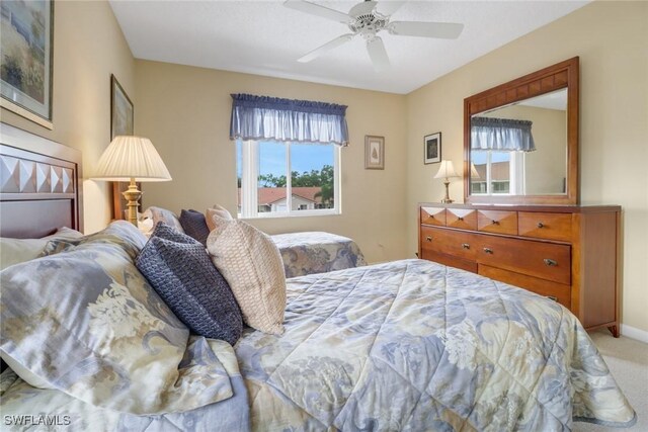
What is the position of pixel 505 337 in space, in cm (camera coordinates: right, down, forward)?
(62, 42, 109)

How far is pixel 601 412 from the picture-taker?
1.18m

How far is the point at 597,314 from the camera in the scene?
2293 millimetres

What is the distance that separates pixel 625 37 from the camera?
235 cm

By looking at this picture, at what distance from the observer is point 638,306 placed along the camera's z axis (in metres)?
2.32

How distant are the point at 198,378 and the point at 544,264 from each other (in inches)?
100

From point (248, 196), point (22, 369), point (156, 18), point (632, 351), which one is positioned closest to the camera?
point (22, 369)

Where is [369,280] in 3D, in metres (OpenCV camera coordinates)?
(0.24, 0.34, 1.68)

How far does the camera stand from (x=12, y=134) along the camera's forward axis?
3.41 ft

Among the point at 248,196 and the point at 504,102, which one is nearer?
the point at 504,102

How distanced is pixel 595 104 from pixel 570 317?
2.17 m

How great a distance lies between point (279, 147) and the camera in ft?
13.7

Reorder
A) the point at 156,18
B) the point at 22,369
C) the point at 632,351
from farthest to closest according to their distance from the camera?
the point at 156,18 → the point at 632,351 → the point at 22,369

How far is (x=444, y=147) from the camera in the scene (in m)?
4.07

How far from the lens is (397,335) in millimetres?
1037

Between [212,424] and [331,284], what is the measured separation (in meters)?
0.95

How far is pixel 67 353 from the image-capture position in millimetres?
671

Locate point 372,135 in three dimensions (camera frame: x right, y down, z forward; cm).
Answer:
(69, -116, 456)

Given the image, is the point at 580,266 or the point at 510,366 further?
the point at 580,266

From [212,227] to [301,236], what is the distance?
1.20 m

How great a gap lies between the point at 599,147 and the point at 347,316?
2.63m

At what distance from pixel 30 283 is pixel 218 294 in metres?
0.47

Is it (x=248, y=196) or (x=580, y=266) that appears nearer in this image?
(x=580, y=266)
